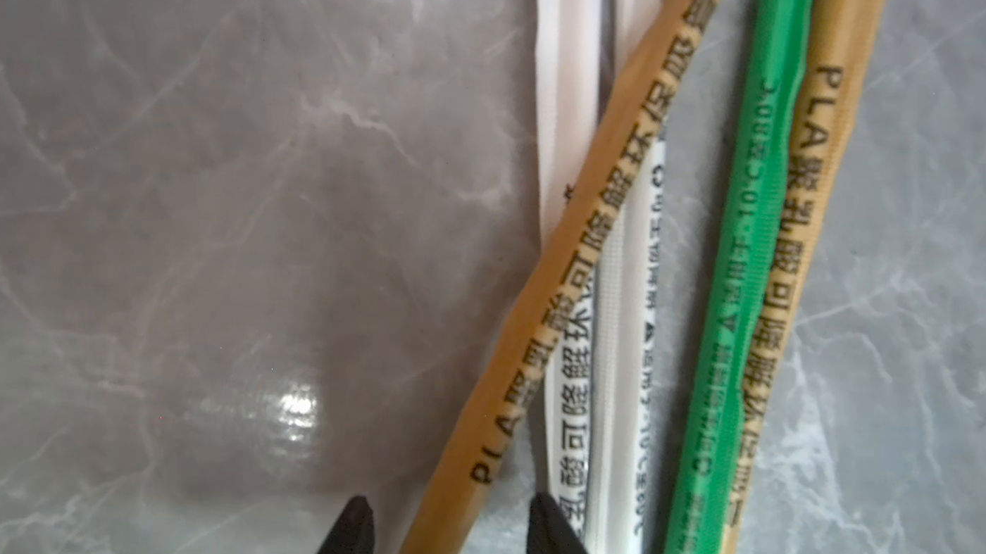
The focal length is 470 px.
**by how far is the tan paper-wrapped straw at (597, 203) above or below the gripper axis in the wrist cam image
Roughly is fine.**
2 inches up.

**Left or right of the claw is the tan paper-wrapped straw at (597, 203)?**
Right.

